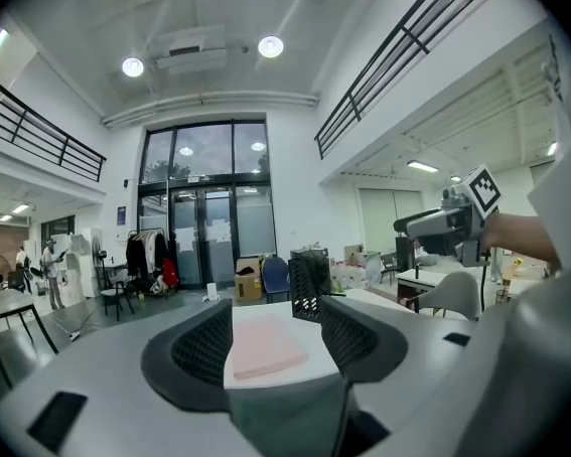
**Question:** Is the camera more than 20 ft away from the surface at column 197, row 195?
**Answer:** no

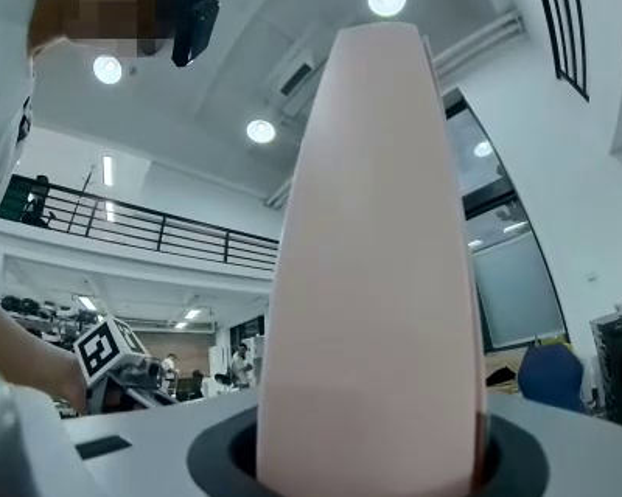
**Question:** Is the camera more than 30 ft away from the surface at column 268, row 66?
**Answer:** no

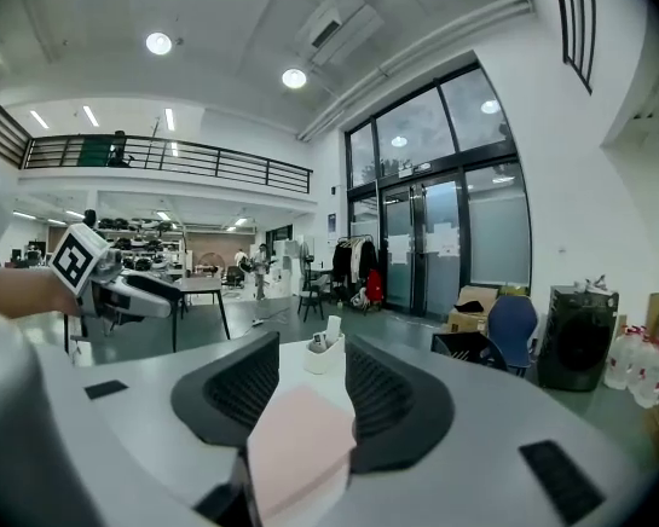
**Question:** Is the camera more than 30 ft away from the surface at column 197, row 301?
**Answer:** no

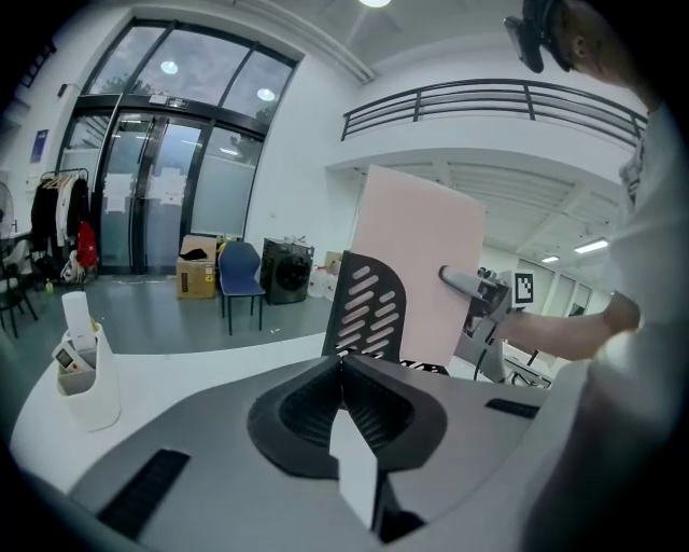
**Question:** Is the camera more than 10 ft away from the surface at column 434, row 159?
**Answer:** no

